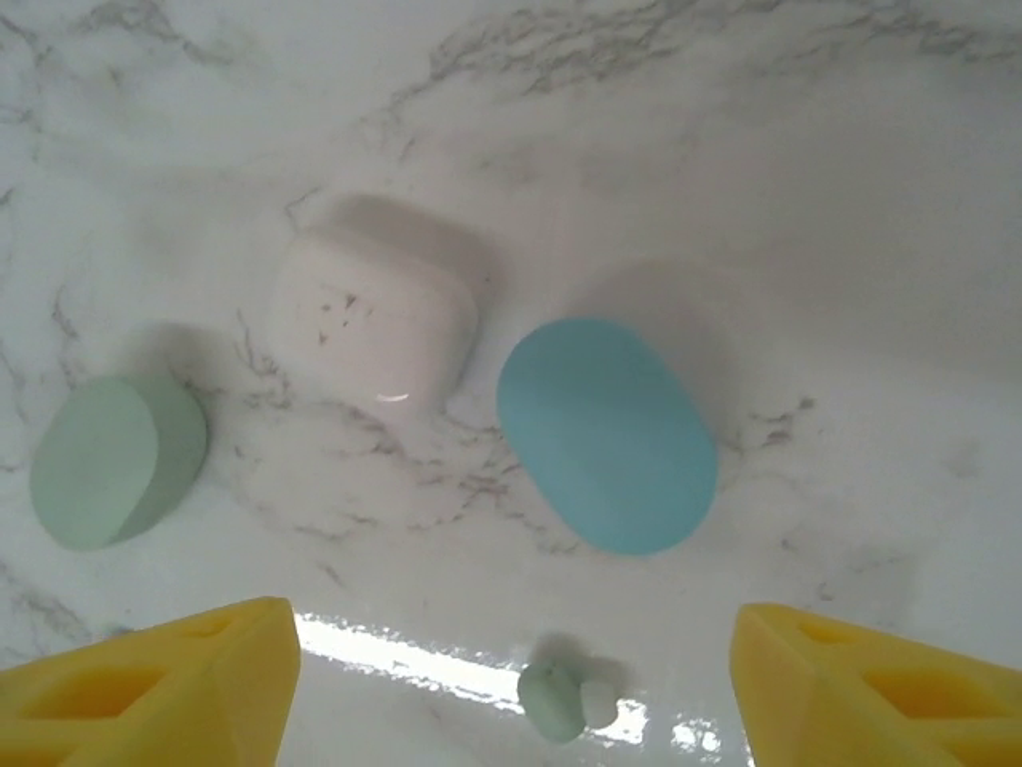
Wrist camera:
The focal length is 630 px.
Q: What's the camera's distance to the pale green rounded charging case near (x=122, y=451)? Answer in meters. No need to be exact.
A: The depth is 0.19 meters.
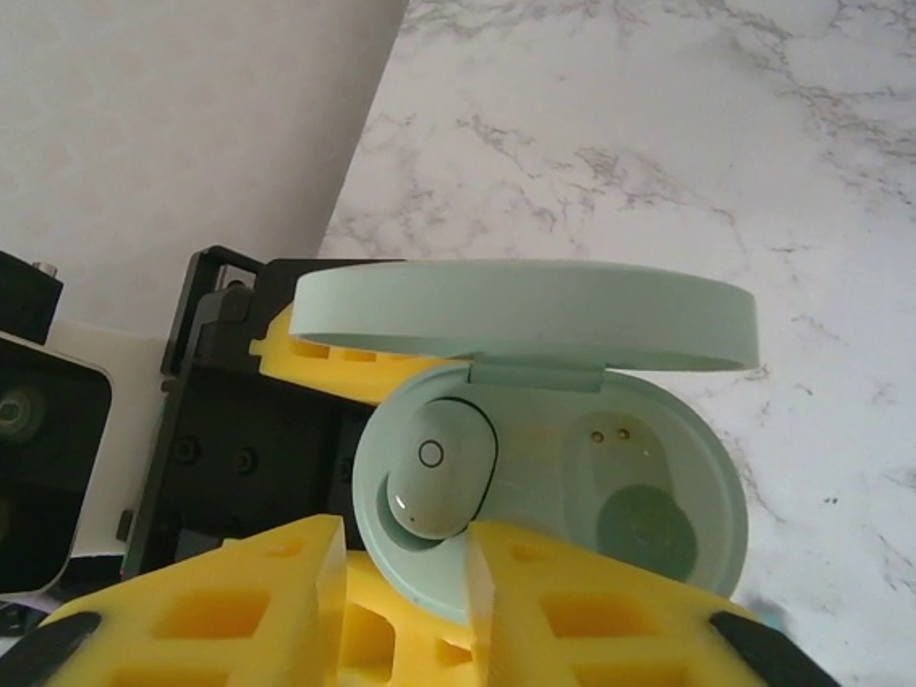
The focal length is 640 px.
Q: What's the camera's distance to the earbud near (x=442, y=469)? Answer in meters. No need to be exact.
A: The depth is 0.10 meters.
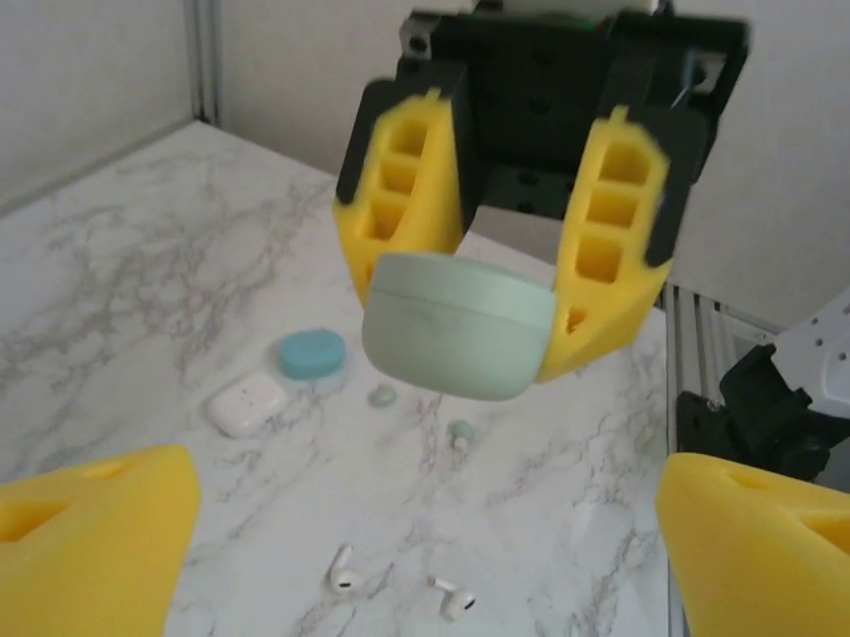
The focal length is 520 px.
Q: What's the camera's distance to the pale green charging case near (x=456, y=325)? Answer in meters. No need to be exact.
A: The depth is 0.10 meters.
